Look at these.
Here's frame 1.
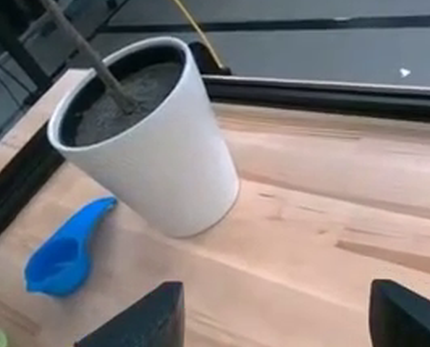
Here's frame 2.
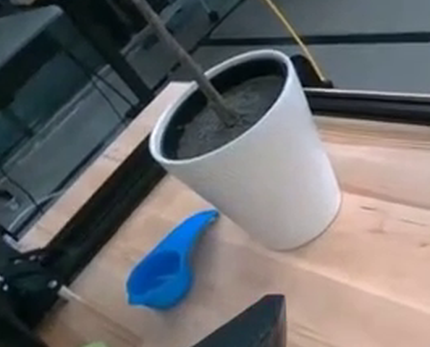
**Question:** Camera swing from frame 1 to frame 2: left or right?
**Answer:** Left

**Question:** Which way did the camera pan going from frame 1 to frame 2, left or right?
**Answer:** Left

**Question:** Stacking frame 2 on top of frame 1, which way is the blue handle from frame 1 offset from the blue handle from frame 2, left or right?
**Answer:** Left

